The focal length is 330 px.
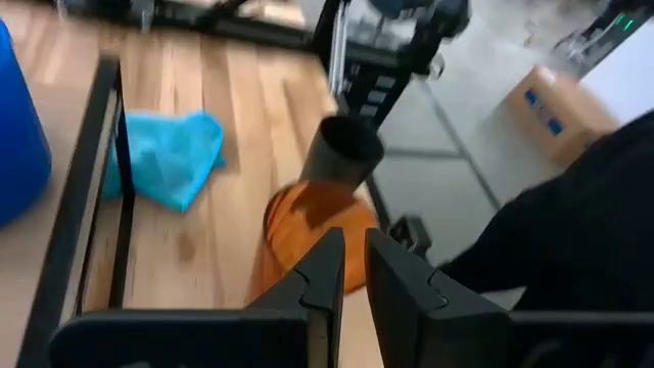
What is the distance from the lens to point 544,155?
2708 millimetres

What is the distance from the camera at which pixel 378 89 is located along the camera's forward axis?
77.6 cm

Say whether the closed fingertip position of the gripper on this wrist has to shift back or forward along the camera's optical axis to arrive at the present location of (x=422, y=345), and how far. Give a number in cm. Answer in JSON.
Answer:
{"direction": "back", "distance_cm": 5.0}

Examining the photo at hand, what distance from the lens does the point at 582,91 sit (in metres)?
2.98

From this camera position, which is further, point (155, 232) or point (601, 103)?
point (601, 103)

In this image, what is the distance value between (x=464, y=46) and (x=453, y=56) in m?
0.42

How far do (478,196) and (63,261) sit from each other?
7.081ft

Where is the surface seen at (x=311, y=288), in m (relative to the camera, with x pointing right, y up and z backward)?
(-0.004, -0.020, -0.065)

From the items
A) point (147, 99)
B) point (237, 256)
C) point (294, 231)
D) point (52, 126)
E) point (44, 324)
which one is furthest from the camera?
point (147, 99)

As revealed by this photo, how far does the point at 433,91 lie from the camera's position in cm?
273.0

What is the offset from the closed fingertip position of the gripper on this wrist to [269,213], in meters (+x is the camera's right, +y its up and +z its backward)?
(-0.051, 0.001, -0.117)

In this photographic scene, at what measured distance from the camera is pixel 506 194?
2157mm

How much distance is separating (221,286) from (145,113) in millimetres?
226

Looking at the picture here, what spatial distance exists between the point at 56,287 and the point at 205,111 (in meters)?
0.38

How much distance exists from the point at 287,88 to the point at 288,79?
0.03 metres

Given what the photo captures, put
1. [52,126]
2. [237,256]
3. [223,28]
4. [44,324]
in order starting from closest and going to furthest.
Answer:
[44,324]
[52,126]
[237,256]
[223,28]

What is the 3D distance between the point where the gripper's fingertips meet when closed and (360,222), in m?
0.15

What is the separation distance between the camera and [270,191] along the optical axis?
1.423ft

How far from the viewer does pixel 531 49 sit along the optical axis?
163.90 inches

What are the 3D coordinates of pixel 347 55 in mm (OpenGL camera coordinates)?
(39, 271, -681)

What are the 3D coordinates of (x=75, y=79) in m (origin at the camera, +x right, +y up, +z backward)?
(-0.327, 0.139, -0.421)

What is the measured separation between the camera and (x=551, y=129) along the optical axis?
2.69 meters

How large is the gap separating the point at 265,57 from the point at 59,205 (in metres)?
0.52

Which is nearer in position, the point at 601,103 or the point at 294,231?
the point at 294,231

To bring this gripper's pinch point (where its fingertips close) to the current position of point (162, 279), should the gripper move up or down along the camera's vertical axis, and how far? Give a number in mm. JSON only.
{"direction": "down", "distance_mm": 72}

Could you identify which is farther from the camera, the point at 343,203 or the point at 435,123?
the point at 435,123

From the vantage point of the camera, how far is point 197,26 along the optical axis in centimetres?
57.6
